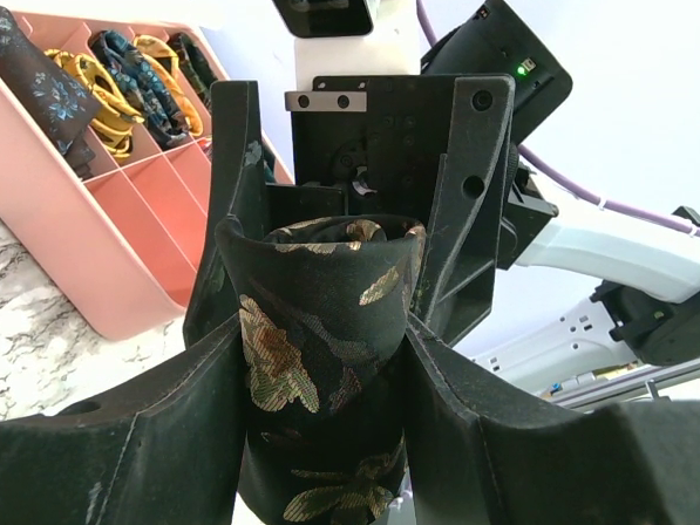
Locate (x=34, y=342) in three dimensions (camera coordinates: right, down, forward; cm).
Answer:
(-20.8, 5.3, 29.7)

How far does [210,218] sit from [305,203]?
4.8cm

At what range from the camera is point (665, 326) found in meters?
0.406

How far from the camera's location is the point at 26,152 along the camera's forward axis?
275mm

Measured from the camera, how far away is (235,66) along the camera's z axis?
2.589 ft

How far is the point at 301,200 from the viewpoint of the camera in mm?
228

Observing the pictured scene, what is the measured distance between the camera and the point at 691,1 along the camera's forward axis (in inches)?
25.29

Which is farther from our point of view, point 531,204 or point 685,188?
point 685,188

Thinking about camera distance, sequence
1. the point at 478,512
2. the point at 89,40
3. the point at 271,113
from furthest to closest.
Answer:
the point at 271,113 → the point at 89,40 → the point at 478,512

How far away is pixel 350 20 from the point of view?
197 mm

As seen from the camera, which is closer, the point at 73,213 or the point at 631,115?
the point at 73,213

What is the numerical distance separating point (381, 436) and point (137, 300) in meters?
0.249

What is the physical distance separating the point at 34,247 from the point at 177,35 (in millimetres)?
296

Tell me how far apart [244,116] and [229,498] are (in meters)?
0.157

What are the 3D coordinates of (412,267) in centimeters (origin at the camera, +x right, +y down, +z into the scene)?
(1.5, 0.1, 11.4)

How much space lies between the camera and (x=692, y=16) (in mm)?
648

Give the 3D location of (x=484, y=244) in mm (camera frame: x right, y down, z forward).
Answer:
(58, -8, 199)

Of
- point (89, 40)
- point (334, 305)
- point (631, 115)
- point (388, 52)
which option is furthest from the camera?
point (631, 115)

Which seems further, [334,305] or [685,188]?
[685,188]

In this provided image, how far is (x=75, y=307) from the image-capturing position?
0.332 m

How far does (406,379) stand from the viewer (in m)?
0.112

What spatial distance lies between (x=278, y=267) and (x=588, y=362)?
453mm
